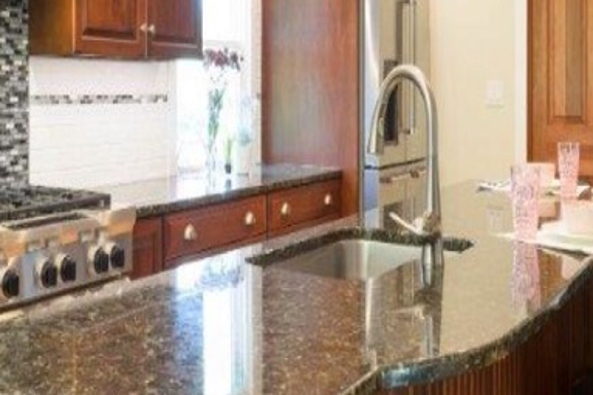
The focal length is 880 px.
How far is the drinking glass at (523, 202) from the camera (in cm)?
219.1
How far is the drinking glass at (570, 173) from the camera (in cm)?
254.7
